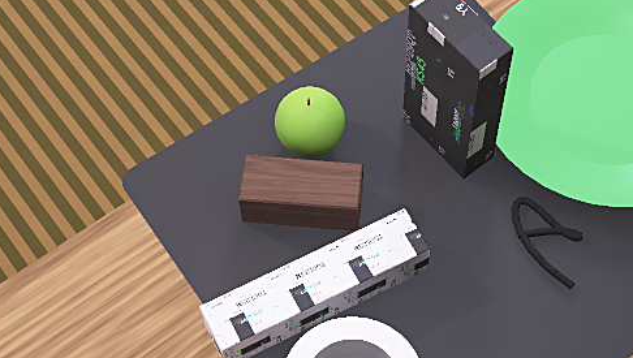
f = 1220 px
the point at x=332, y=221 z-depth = 107.2 cm
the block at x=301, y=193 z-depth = 105.4 cm
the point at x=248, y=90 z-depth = 189.4 cm
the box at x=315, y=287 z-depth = 101.3 cm
